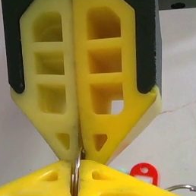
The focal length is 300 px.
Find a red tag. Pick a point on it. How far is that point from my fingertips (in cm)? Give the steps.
Where the fingertips would meet: at (76, 176), depth: about 9.4 cm
Red tag: at (144, 172), depth: about 23.6 cm
Forward = object depth - fingertip depth = 23.6 - 9.4 = 14.2 cm
Right of the fingertips: about 5.7 cm
Down from the fingertips: about 5.0 cm
Distance = sqrt(forward^2 + right^2 + down^2) = sqrt(14.2^2 + 5.7^2 + 5.0^2) = 16.1 cm
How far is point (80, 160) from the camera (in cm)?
9.0
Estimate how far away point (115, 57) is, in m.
0.096
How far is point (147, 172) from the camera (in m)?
0.236
